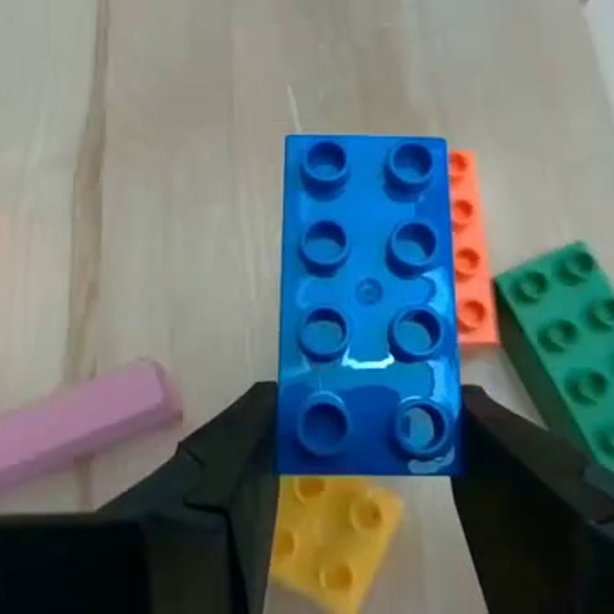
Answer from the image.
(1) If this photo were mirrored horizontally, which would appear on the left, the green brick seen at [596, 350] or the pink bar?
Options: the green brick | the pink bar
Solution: the green brick
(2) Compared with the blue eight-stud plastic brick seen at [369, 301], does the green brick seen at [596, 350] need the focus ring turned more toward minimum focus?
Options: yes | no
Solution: no
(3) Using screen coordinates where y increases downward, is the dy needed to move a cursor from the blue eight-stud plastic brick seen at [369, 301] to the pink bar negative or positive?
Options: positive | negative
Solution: positive
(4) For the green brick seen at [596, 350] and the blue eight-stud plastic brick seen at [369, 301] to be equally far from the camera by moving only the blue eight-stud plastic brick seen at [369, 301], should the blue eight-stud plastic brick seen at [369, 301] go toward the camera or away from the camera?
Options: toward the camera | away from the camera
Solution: away from the camera
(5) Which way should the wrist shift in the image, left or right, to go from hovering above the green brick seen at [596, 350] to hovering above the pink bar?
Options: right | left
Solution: left
